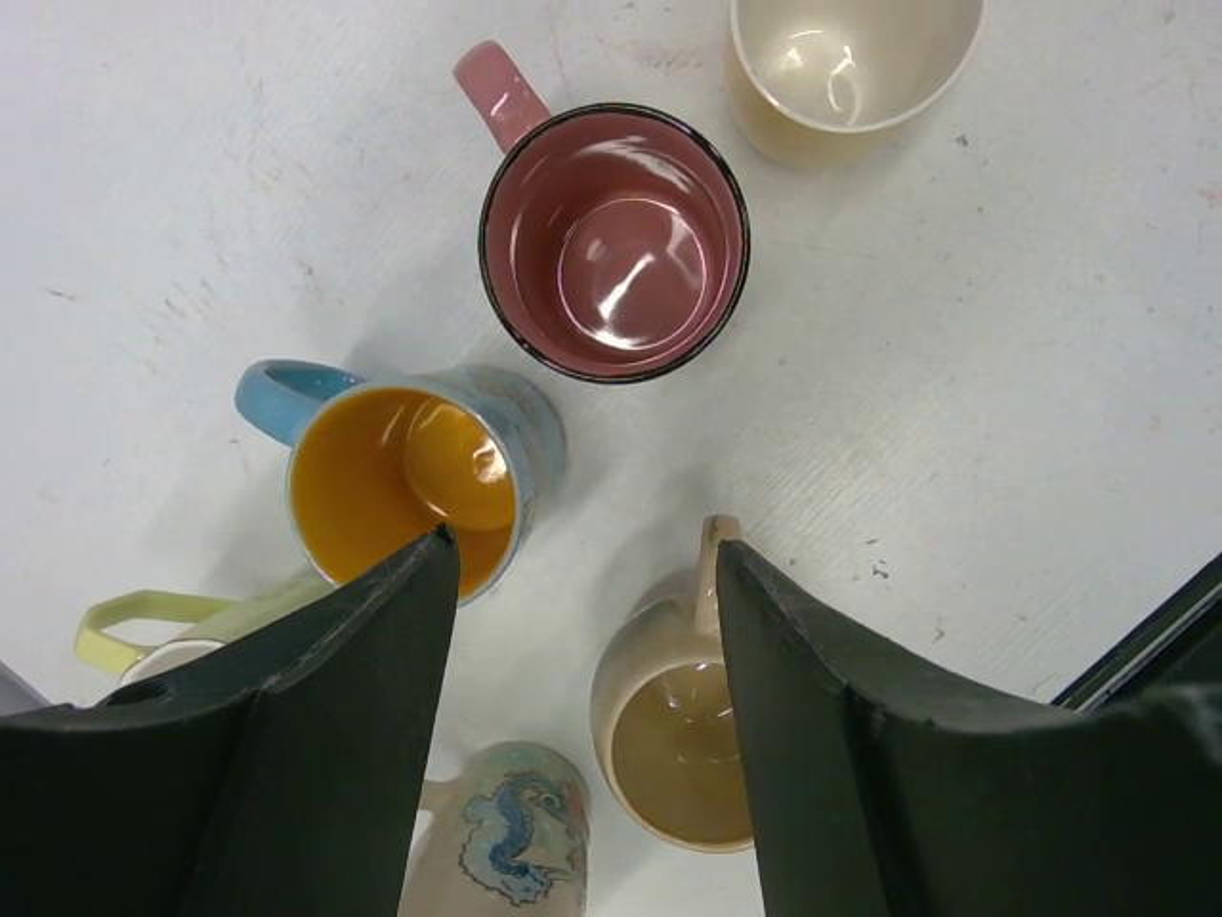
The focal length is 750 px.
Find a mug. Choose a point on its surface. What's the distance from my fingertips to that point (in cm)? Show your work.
Where the fingertips would meet: pixel (581, 553), depth ≈ 14.9 cm
Mug: pixel (613, 220), depth ≈ 33.6 cm
Ahead = object depth - fingertip depth = 33.6 - 14.9 = 18.7 cm
Right of the fingertips ≈ 0.8 cm
Down from the fingertips ≈ -12.7 cm
Total distance = √(ahead² + right² + down²) = √(18.7² + 0.8² + (-12.7)²) = 22.6 cm
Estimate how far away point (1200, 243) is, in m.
0.325
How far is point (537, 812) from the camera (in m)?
0.336
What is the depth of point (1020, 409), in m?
0.344
